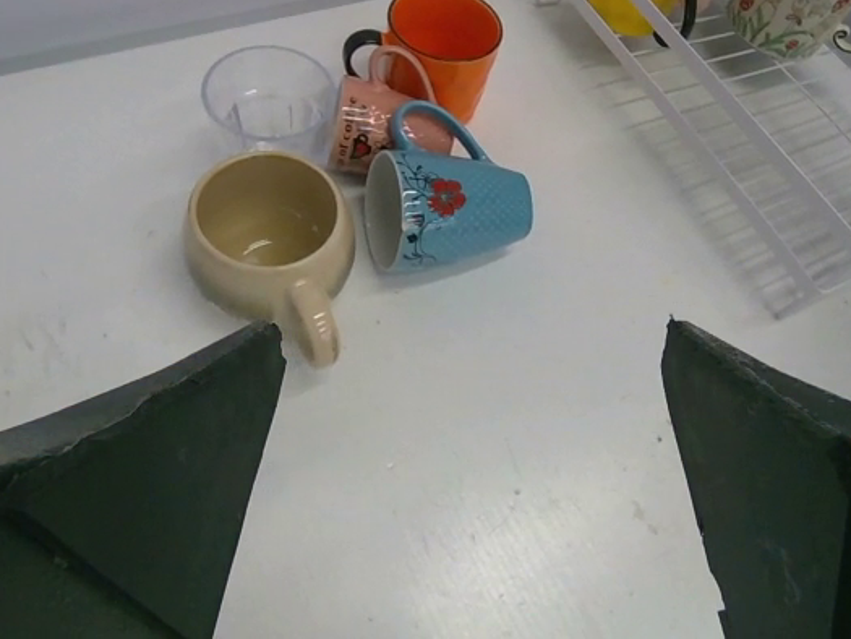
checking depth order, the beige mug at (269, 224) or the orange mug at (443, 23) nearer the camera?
The beige mug.
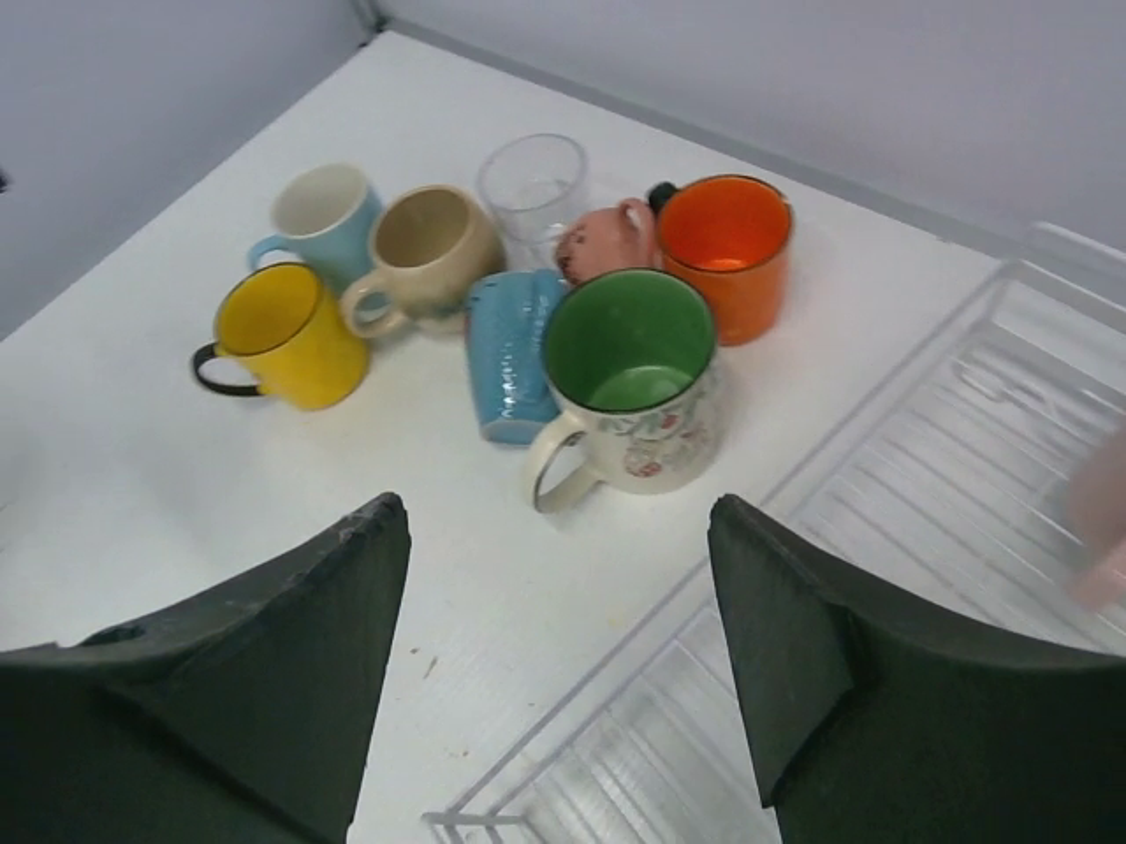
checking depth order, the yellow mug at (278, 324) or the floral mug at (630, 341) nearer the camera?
The floral mug.
